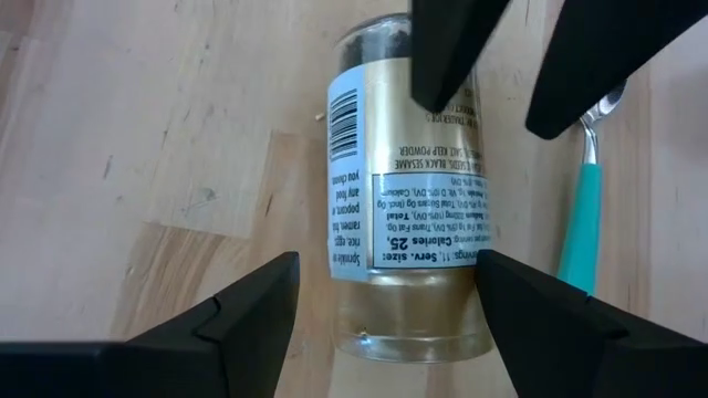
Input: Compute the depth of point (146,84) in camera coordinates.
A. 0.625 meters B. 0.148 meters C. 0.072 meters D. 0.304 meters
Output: B
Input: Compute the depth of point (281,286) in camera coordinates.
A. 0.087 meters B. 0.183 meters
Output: A
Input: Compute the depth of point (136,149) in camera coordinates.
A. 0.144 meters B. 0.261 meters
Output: A
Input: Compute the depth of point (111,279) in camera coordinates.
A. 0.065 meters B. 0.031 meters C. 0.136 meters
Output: C
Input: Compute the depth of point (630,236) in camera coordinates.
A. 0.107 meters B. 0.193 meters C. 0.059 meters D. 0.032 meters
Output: B
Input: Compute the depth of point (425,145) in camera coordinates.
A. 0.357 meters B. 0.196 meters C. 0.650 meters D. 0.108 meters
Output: D
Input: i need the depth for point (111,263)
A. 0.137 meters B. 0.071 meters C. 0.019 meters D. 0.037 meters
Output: A
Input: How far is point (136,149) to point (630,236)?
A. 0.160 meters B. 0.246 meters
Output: B
